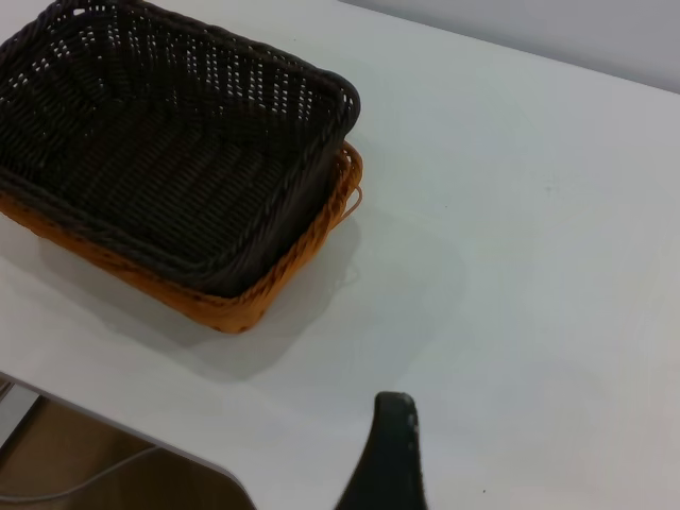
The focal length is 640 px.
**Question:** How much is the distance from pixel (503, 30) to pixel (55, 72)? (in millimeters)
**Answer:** Around 506 millimeters.

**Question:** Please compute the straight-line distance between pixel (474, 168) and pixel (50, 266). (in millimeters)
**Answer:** Around 406 millimeters.

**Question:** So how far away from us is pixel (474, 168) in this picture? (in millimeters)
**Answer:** Around 646 millimeters.

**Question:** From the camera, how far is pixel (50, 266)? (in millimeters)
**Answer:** Around 567 millimeters.

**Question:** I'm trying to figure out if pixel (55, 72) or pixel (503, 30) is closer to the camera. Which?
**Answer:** Pixel (55, 72).

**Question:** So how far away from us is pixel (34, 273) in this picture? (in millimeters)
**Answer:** Around 562 millimeters.

